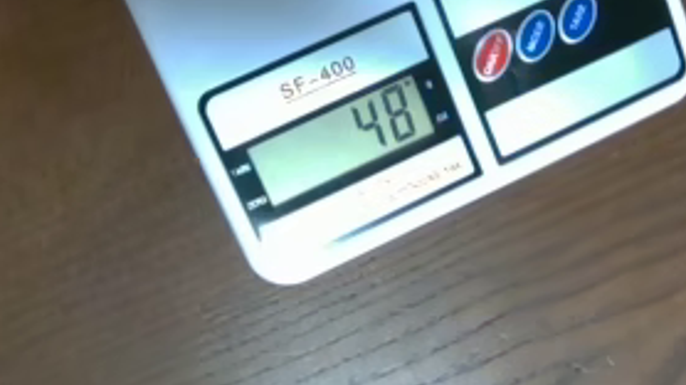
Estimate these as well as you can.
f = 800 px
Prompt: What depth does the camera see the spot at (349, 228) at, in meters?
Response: around 0.236 meters

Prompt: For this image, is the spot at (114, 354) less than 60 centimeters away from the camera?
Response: yes

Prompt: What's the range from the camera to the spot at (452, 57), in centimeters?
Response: around 23.1 centimeters

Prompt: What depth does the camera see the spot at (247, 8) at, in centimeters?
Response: around 22.0 centimeters

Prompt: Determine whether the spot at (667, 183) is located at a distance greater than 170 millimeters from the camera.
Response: yes

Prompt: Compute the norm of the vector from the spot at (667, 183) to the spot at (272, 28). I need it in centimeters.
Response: around 14.1 centimeters

